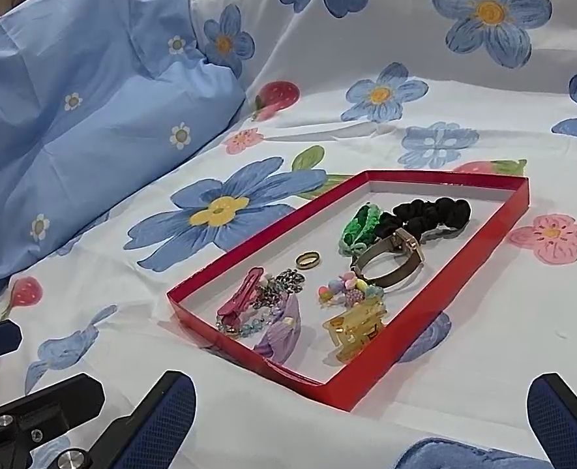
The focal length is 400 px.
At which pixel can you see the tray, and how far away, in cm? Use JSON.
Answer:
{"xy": [416, 327], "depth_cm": 22.9}

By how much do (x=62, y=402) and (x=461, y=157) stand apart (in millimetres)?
481

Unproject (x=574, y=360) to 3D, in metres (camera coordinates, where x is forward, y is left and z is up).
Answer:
(0.172, -0.155, -0.069)

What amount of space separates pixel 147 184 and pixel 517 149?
0.61 metres

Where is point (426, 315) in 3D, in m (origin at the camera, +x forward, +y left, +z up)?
(0.235, -0.085, -0.050)

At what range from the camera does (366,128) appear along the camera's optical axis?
59.0 cm

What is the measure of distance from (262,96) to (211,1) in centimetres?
28.3

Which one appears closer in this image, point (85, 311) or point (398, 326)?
point (398, 326)

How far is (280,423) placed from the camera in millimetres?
170

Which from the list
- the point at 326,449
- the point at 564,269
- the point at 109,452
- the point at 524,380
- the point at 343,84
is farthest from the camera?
the point at 343,84

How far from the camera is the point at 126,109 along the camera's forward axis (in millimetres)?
739

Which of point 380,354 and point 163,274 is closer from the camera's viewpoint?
point 380,354

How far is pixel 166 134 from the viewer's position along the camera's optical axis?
726mm

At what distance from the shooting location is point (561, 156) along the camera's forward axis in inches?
14.49

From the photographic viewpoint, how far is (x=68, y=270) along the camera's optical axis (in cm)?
50.8

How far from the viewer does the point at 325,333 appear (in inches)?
10.65

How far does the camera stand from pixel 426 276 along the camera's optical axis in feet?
0.96

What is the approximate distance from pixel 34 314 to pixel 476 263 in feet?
1.54
